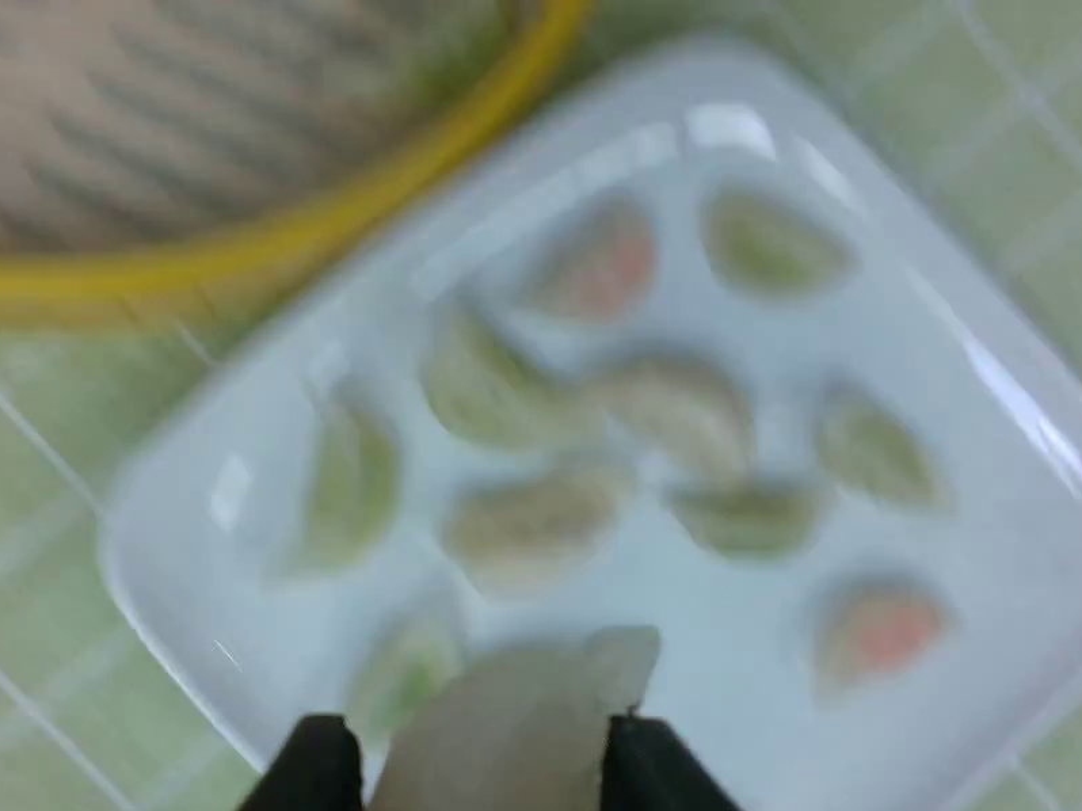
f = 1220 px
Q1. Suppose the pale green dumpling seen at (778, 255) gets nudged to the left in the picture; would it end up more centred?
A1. Yes

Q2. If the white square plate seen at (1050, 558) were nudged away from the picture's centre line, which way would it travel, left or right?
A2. Right

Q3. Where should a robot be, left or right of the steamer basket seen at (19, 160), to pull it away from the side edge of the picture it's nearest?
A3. Right

